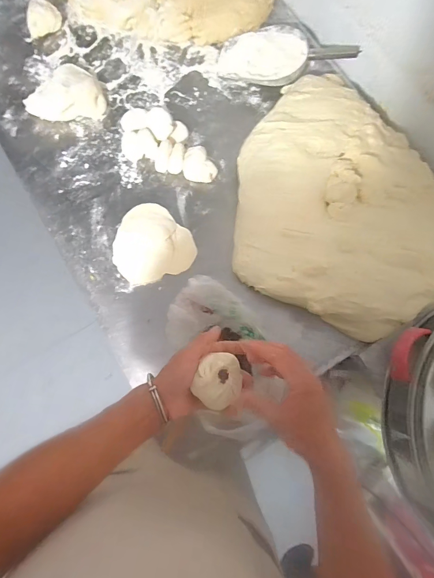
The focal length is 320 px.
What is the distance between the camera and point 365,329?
61.5 cm

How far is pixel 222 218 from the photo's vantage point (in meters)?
0.70

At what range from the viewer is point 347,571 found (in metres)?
0.31

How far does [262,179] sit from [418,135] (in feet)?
1.32

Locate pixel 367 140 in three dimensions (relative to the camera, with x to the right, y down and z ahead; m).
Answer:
(0.296, -0.293, 0.635)

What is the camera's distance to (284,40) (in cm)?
73.4

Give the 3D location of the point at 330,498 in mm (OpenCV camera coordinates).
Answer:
(115, 212, 326)

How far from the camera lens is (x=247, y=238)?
63.3 centimetres

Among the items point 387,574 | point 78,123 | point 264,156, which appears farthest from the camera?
point 78,123

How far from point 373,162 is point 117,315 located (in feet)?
1.90

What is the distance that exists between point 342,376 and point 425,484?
0.38 m

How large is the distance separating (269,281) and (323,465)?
0.35 m

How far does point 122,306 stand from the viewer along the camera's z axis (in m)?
0.66

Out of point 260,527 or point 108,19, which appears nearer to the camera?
point 260,527

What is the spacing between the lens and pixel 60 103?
731 millimetres

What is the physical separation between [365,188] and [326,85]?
0.919 ft

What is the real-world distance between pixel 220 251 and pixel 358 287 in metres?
0.28

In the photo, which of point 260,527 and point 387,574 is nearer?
point 387,574

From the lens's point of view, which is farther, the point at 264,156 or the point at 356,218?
the point at 264,156

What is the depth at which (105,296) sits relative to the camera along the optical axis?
2.151 ft

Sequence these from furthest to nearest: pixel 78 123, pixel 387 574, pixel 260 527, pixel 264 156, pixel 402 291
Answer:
pixel 78 123, pixel 264 156, pixel 402 291, pixel 260 527, pixel 387 574

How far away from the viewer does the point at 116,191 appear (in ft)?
2.33

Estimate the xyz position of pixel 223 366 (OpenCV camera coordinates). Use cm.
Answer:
(0.8, 9.6, 39.7)
